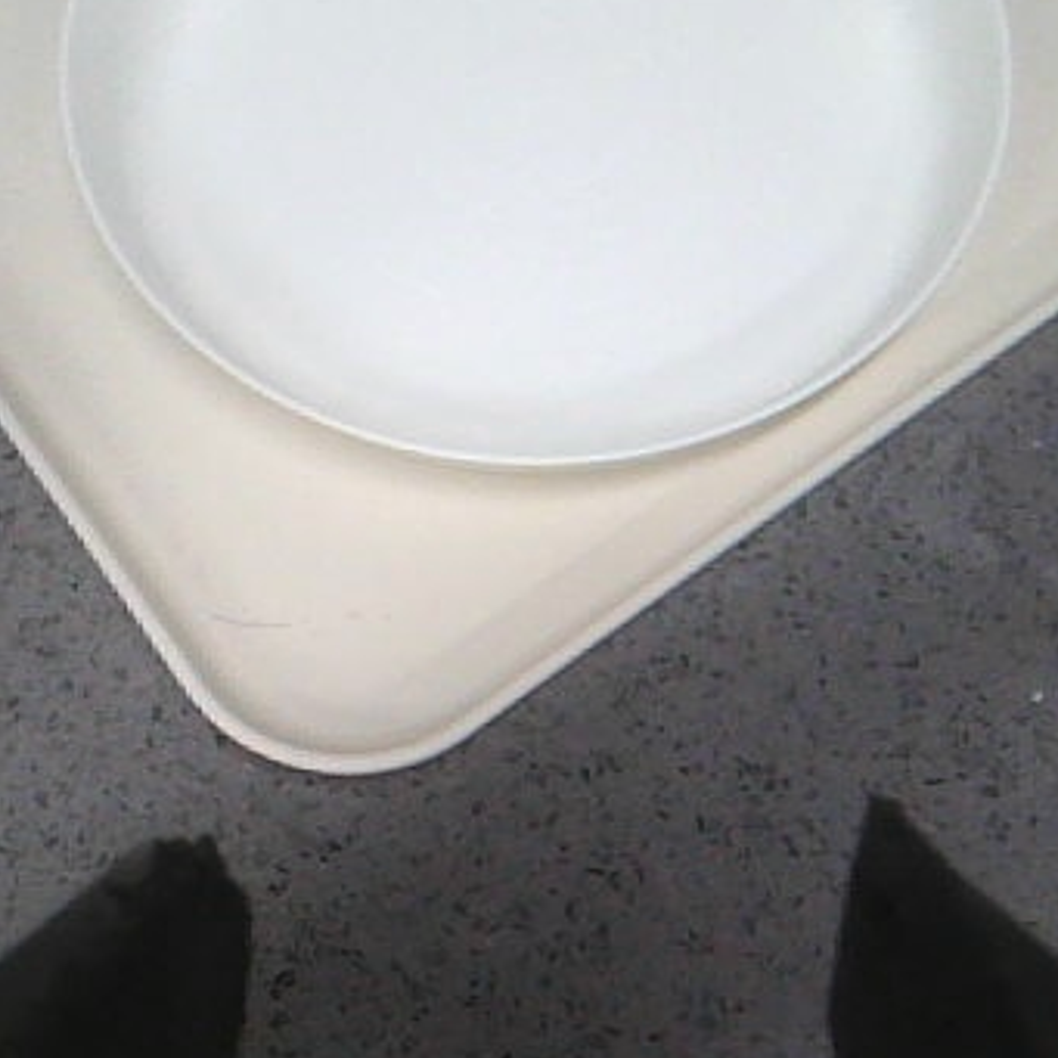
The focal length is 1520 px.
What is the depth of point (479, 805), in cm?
26.5
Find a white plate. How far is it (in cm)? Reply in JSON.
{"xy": [501, 193], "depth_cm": 30.8}
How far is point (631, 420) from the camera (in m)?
0.29
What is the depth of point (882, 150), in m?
0.31
